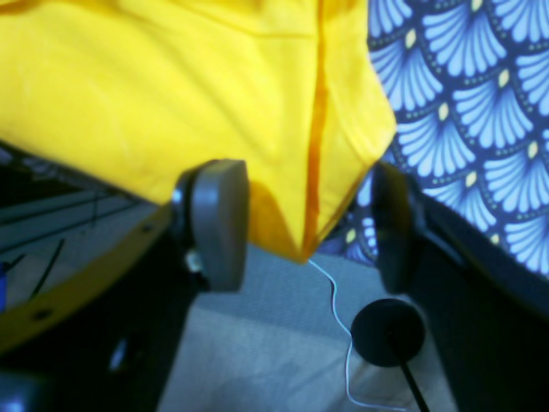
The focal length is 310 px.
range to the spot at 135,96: 12.9 centimeters
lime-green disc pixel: No lime-green disc in view
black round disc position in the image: 388,331
